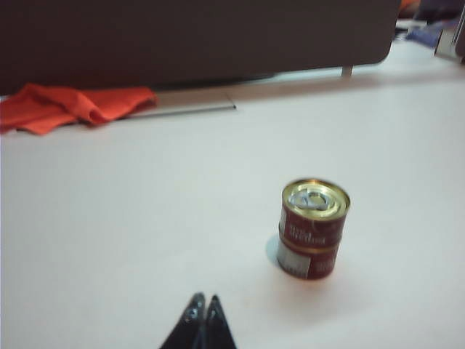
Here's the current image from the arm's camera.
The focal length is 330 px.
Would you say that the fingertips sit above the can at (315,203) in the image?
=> no
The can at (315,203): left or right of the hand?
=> right
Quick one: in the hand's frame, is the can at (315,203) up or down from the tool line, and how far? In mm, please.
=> 68 down
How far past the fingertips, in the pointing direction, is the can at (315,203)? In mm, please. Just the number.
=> 155
